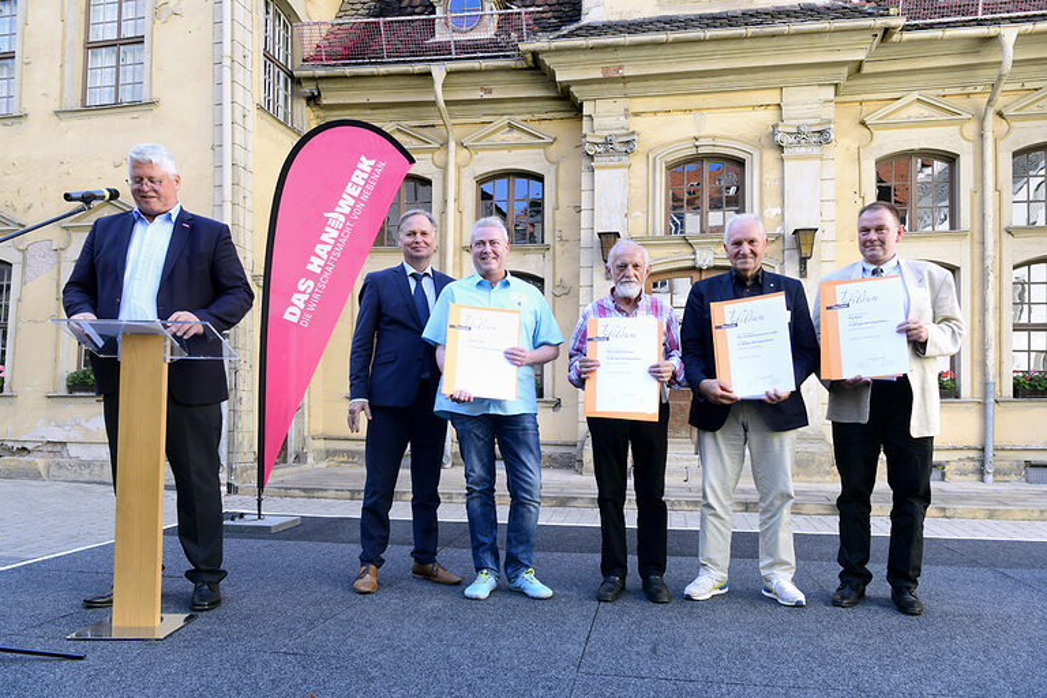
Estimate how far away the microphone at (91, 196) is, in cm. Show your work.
Edge pixels: (63, 199), (119, 193)
Actual size across the view ≈ 31.0 cm
Size in the image = sqrt((119 - 63)^2 + (199 - 193)^2) = 56 px
Focal length ≈ 710 px
Distance from the camera = focal length * actual size / size in the image = 710 * 31.0 / 56 = 393.0 cm
